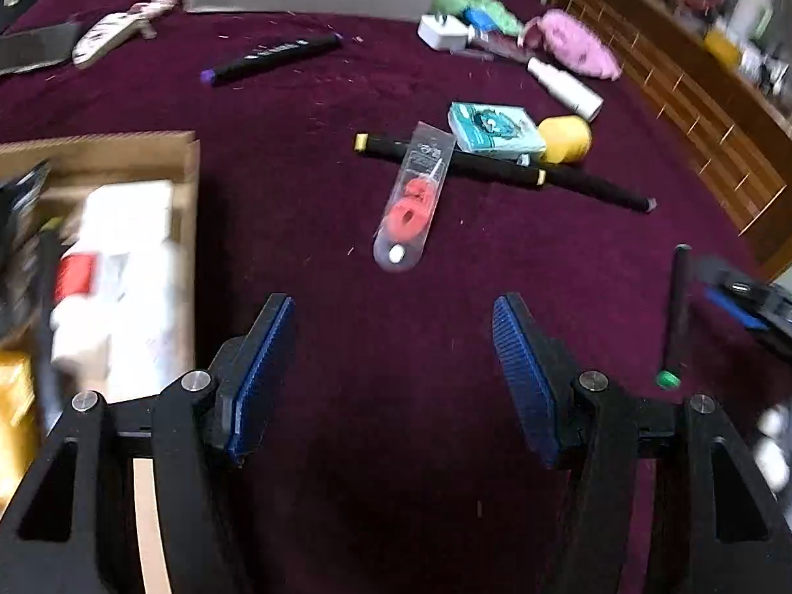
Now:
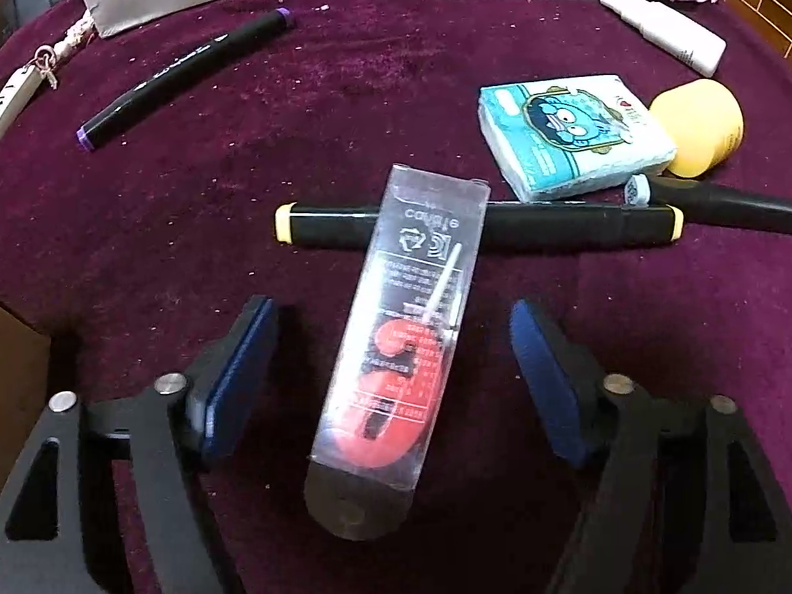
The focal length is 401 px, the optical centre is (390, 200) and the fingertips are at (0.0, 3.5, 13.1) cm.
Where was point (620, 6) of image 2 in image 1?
[539, 72]
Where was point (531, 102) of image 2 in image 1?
[475, 113]
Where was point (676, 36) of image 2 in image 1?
[570, 94]
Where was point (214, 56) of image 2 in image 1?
[297, 52]
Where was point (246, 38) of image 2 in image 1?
[318, 47]
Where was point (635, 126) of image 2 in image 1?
[526, 132]
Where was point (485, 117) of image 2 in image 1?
[452, 116]
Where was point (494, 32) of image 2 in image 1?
[459, 76]
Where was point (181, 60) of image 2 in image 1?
[278, 49]
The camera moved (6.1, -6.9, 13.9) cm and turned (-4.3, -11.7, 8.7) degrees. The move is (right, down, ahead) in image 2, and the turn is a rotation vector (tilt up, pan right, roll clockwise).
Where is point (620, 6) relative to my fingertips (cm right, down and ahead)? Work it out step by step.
In image 1: (539, 72)
Lens distortion: too large to triangulate
Depth by eye ≈ 21.9 cm
Right of the camera ≈ 15.9 cm
Down from the camera ≈ -13.4 cm
Offset = (right, down, depth) − fingertips = (15.9, -13.4, 21.9) − (0.0, 3.5, 13.1) = (15.9, -16.9, 8.8) cm
Between the fingers? no
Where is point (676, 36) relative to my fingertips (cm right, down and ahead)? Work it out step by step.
In image 1: (570, 94)
Lens distortion: too large to triangulate
Depth by eye ≈ 19.3 cm
Right of the camera ≈ 18.4 cm
Down from the camera ≈ -10.6 cm
Offset = (right, down, depth) − fingertips = (18.4, -10.6, 19.3) − (0.0, 3.5, 13.1) = (18.4, -14.1, 6.2) cm
Between the fingers? no
